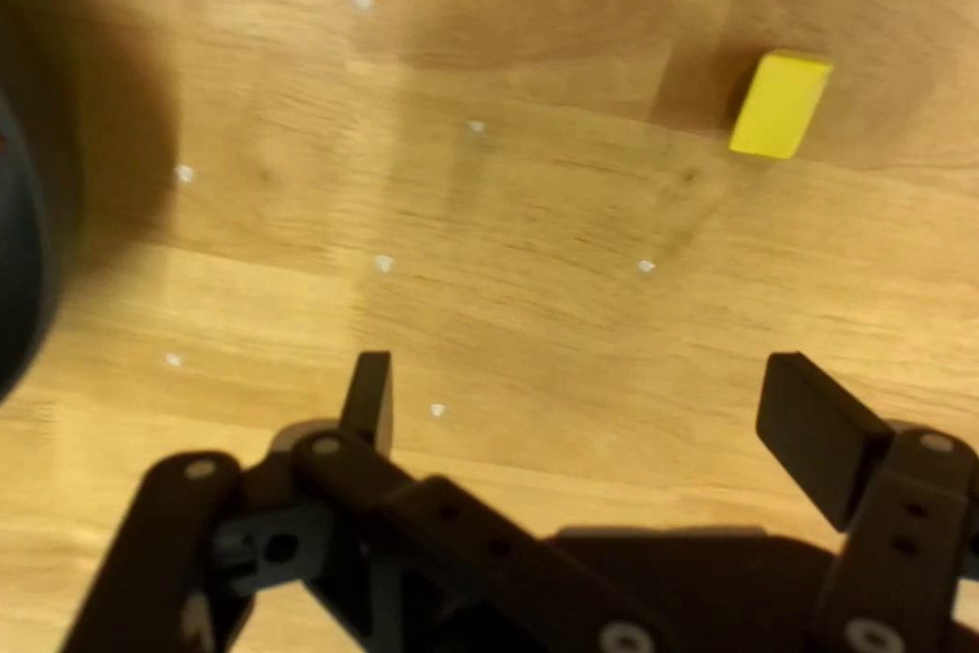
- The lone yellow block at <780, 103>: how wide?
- 2.3 cm
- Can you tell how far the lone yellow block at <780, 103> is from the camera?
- 20.2 cm
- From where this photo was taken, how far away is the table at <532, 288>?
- 25.4 cm
